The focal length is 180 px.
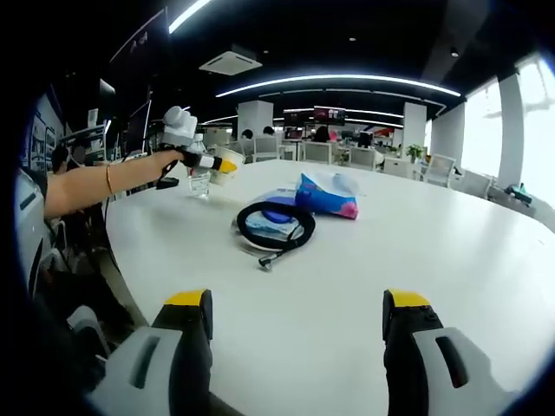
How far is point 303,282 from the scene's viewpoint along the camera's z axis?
0.204 m

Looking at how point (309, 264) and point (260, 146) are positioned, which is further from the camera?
point (260, 146)

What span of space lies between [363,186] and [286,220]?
42.7 centimetres

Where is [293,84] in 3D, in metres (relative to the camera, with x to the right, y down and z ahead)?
(0.043, -3.170, 3.790)

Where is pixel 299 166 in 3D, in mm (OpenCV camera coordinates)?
(46, -260, 1054)

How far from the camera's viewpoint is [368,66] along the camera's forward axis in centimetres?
253.6

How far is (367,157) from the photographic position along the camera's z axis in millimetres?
2698

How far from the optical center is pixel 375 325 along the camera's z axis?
13.7 centimetres

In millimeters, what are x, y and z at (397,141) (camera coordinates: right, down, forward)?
(2983, -1958, 4280)

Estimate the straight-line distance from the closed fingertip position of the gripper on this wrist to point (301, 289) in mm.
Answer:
74

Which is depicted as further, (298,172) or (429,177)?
(429,177)

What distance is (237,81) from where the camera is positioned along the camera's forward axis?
342.3 centimetres

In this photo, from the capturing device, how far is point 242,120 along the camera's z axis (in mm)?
4404

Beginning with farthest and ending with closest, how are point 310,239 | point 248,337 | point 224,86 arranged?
point 224,86 → point 310,239 → point 248,337

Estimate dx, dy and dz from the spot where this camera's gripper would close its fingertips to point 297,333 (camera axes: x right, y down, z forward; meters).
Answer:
(-0.006, 0.054, 0.010)

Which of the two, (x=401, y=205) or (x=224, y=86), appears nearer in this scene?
(x=401, y=205)

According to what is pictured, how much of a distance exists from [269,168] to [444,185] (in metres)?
2.145

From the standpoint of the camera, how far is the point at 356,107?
423.5cm

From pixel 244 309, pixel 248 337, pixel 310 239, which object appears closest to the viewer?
pixel 248 337

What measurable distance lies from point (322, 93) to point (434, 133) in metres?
3.113

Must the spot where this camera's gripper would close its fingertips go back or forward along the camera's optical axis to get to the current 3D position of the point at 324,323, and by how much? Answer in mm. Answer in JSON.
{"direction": "forward", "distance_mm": 20}

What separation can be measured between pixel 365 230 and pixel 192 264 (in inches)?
11.74

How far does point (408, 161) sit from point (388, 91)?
261.4 centimetres

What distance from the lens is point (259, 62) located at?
100.65 inches

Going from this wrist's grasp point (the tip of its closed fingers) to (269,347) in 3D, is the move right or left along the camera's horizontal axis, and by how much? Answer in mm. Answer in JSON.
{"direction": "left", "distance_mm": 30}

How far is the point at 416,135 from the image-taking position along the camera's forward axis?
132.17 inches

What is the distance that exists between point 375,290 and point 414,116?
15.655 feet
